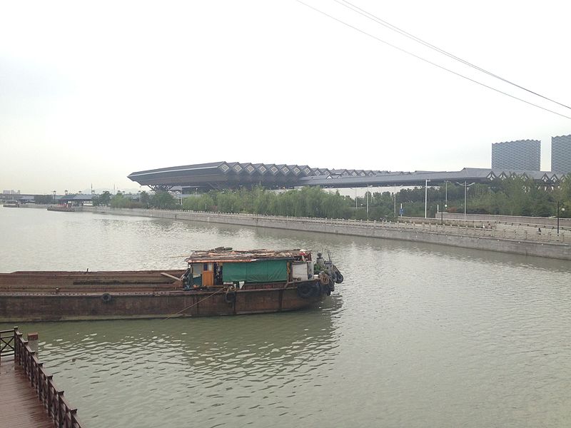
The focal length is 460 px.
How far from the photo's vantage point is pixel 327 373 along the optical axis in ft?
51.6

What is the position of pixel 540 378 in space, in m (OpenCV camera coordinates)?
(8.55, 5.51, 15.35)

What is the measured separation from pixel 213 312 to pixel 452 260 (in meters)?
26.8

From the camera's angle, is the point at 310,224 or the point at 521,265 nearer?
the point at 521,265

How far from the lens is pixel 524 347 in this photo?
18.1 metres

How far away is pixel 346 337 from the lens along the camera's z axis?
1942 centimetres

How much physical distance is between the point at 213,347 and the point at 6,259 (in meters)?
33.8

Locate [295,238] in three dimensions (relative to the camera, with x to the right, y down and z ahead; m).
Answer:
(1.42, 3.38, 62.91)

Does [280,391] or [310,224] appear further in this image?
[310,224]

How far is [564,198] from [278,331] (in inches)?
2170

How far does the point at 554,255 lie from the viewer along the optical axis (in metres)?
40.8

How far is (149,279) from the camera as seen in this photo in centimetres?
2428

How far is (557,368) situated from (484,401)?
4.37m

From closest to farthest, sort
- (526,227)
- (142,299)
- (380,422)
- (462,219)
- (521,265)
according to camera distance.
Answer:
1. (380,422)
2. (142,299)
3. (521,265)
4. (526,227)
5. (462,219)

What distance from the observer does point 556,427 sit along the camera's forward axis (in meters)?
12.2

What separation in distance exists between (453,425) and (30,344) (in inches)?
469

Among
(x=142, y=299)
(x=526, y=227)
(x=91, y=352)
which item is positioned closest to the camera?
(x=91, y=352)

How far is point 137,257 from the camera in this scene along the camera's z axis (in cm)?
4394

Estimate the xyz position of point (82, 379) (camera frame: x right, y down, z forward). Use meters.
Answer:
(-6.67, 5.45, 15.05)

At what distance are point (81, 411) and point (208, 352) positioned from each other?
5.48 meters

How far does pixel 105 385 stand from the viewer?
14.6 m

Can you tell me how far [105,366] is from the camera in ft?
53.3
